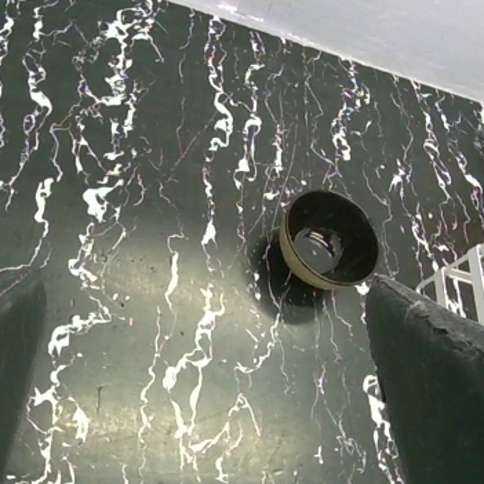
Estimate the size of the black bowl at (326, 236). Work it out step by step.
Real size ~ 10.6 cm
Edge pixels: (319, 191), (337, 287)
Size in the image = sqrt((337 - 319)**2 + (287 - 191)**2) = 98 px
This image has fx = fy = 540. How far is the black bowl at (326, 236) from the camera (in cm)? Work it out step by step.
Distance = focal length * real size / size in the image = 540 * 10.6 / 98 = 58.4 cm
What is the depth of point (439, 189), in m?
0.747
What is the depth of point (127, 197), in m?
0.574
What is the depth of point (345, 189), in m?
0.687
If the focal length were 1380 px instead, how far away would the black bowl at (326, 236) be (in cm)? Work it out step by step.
Distance = focal length * real size / size in the image = 1380 * 10.6 / 98 = 149.3 cm
